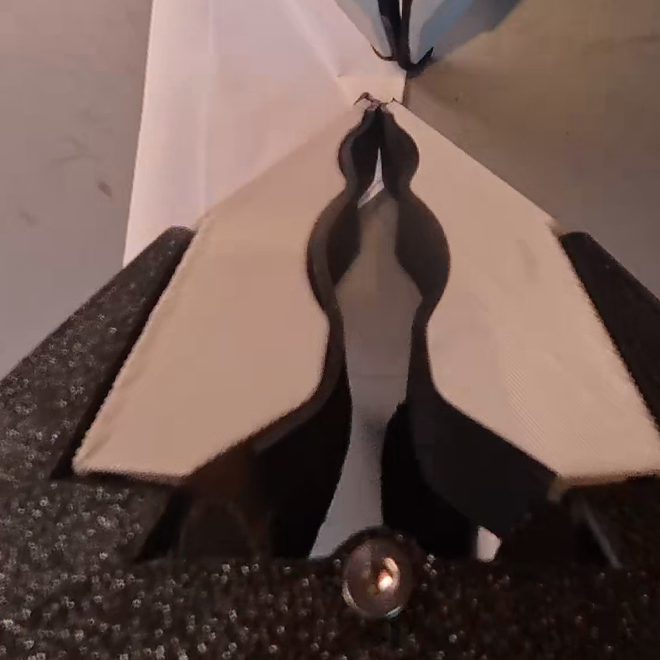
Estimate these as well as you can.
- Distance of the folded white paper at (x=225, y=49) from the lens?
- 14.6 cm
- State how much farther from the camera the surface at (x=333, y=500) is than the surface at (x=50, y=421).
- 9.0 cm
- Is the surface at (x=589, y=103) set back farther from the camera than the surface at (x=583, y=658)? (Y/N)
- Y
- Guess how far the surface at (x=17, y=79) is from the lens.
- 15.6 cm
